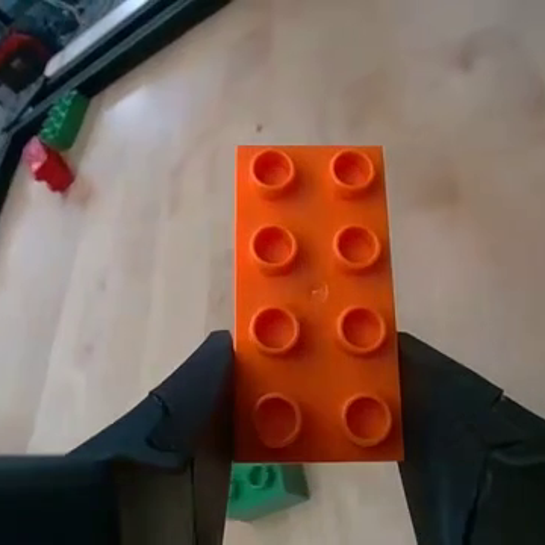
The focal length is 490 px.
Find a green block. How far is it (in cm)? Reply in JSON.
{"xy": [267, 485], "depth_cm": 18.2}
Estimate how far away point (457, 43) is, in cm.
25.8
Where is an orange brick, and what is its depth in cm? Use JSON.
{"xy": [317, 373], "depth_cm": 8.9}
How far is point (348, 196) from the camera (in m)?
0.099
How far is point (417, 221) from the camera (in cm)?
22.2
